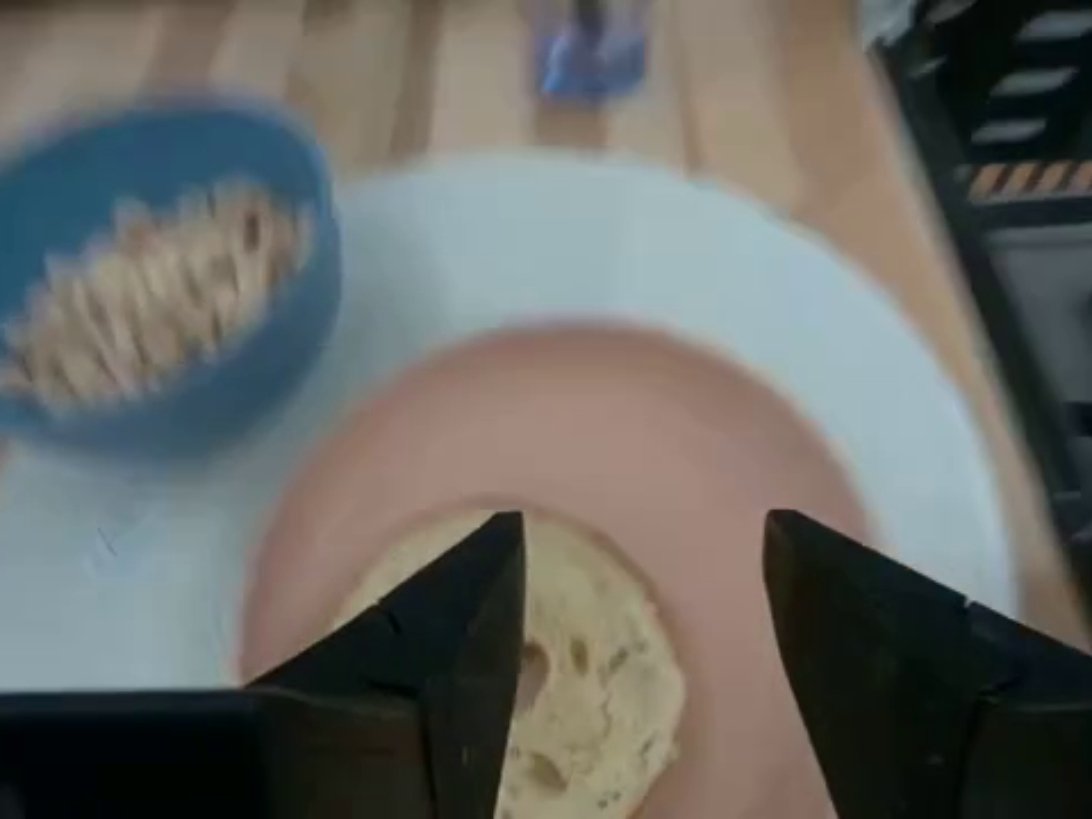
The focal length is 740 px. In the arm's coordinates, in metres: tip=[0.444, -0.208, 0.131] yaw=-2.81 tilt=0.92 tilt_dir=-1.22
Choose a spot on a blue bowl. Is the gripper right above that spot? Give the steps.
Blue bowl: at (149, 151)
Spot straight below the gripper: (631, 702)
Gap right in the image ≈ -0.189 m
Gap up in the image ≈ 0.212 m
Image right, in the arm's axes = (cos(yaw), sin(yaw)) = (cos(-2.81), sin(-2.81)) = (-0.946, -0.326)
Image up, in the arm's axes = (-sin(yaw), cos(yaw)) = (0.326, -0.946)
Move = gap right × image right + gap up × image up = -0.189 × (-0.946, -0.326) + 0.212 × (0.326, -0.946) = (0.248, -0.139) m
Target = tip + move = (0.444, -0.208) + (0.248, -0.139) = (0.692, -0.347) m
Length of the move = √(0.248² + (-0.139)²) = 0.284 m
Lined up (within 0.02 m)? 0.284 ≥ 0.02, so no
